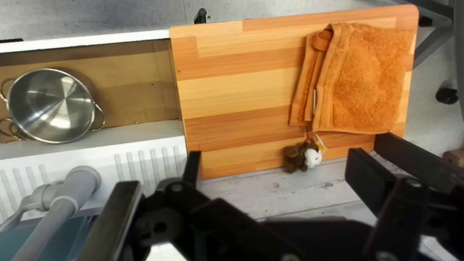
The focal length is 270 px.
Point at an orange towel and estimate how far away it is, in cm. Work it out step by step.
Position in the image: (360, 78)
Endpoints: (343, 131), (359, 24)
Size in the image = sqrt((359 - 343)**2 + (131 - 24)**2) = 108 px
Physical size ~ 16.6 cm
Distance from the camera = focal length * physical size / size in the image = 270 * 16.6 / 108 = 41.5 cm
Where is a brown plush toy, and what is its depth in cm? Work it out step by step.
Position in the image: (294, 151)
Endpoints: (300, 144), (303, 171)
Size in the image = sqrt((303 - 300)**2 + (171 - 144)**2) = 27 px
Physical size ~ 4.6 cm
Distance from the camera = focal length * physical size / size in the image = 270 * 4.6 / 27 = 46.0 cm
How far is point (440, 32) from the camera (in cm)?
85.7
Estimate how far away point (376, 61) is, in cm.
42.5
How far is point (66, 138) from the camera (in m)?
0.427
